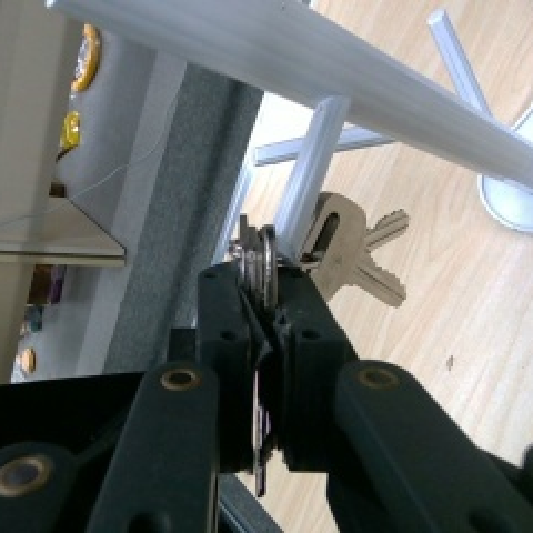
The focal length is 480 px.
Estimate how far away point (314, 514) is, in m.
0.363
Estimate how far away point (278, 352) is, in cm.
8.4
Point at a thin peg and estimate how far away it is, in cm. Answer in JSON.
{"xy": [312, 176], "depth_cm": 10.8}
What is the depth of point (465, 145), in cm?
16.9
